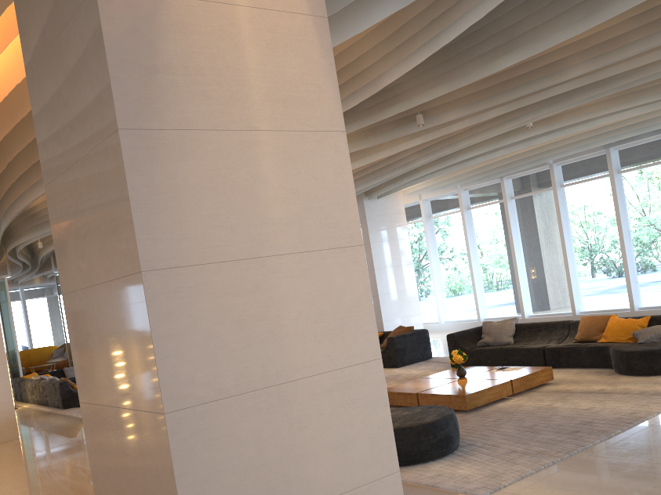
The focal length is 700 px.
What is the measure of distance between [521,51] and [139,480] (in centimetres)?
518

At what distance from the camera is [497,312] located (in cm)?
1675

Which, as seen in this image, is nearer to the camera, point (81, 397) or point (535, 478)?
point (81, 397)

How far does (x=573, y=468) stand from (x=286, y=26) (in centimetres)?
382

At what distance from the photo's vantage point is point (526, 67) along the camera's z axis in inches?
303

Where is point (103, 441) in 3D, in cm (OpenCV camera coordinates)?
(-122, 104, 374)

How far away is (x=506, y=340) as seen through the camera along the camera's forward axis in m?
10.8

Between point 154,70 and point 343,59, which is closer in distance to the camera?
point 154,70

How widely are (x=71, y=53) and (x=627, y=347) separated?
7.34 metres

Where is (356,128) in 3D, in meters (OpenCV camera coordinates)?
(0.32, -1.45, 8.55)

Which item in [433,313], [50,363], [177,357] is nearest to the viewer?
[177,357]

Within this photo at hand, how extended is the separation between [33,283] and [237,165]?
26.9m

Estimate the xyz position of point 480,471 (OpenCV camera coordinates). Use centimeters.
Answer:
(121, 180, 546)

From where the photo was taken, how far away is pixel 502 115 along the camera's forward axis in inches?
389

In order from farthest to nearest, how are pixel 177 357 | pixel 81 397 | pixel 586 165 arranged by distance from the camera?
pixel 586 165 > pixel 81 397 > pixel 177 357

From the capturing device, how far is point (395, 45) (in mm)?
6199

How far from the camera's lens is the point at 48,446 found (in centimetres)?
1025

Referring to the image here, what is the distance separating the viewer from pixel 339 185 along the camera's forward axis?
374 centimetres

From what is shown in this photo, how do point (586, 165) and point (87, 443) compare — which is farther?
point (586, 165)

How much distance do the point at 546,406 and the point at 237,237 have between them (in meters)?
5.20

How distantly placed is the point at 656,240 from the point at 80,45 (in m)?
12.6

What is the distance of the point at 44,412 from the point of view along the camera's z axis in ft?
47.7

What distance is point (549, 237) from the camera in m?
15.4
